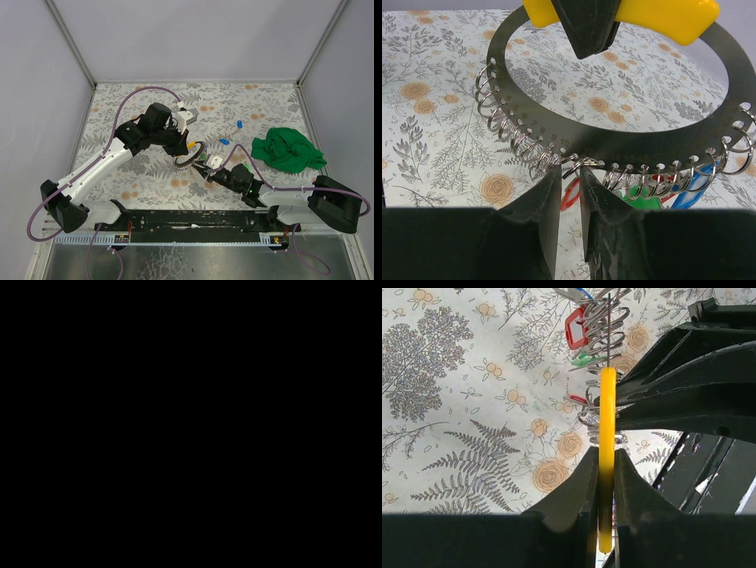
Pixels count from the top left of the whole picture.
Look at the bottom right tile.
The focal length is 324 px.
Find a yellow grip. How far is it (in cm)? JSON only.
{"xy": [607, 447], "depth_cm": 11.8}
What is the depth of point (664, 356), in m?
0.225
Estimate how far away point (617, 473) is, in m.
0.109
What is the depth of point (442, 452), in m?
0.328
